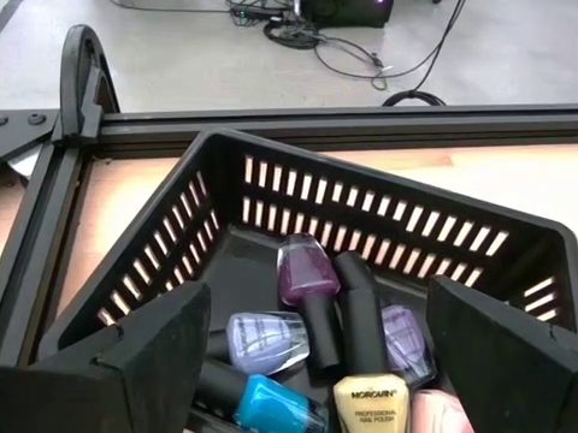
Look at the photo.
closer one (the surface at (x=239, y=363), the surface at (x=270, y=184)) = the surface at (x=239, y=363)
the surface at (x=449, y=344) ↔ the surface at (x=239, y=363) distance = 8.0 cm
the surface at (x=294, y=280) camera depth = 16.3 cm
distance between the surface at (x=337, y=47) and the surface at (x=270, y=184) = 203.7 cm
